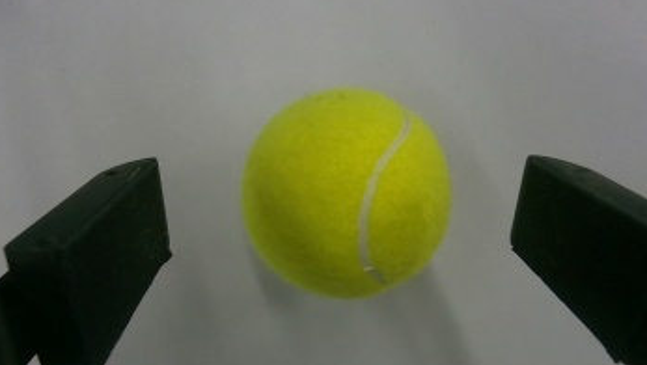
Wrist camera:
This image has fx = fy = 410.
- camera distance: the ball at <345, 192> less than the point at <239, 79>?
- Yes
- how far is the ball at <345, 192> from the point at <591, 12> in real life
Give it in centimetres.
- Approximately 15.2 cm
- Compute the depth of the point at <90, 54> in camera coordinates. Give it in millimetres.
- Approximately 178 mm
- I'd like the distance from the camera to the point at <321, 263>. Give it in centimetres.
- Approximately 10.8 cm
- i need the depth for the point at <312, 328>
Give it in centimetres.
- Approximately 15.6 cm
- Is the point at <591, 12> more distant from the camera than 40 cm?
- No
